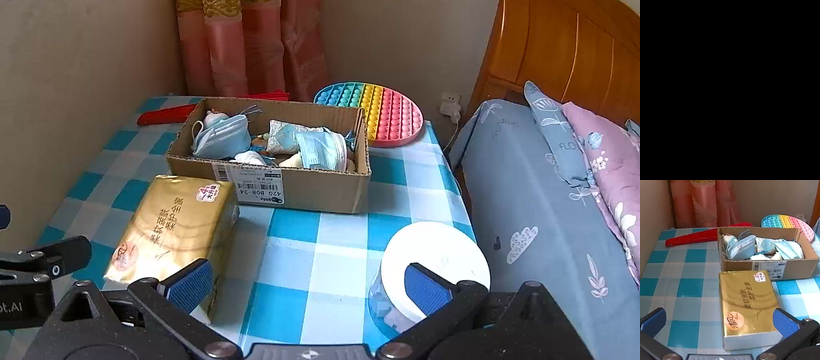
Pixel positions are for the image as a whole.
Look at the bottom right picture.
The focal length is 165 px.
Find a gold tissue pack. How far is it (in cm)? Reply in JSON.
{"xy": [746, 305], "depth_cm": 25.4}
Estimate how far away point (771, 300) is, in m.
0.261
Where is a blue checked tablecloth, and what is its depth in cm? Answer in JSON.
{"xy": [677, 280], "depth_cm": 38.1}
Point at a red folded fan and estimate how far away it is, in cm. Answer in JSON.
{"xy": [699, 238], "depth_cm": 49.0}
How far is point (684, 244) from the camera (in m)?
0.488
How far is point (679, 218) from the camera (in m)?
0.674
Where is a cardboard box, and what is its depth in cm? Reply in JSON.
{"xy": [768, 268], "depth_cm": 33.8}
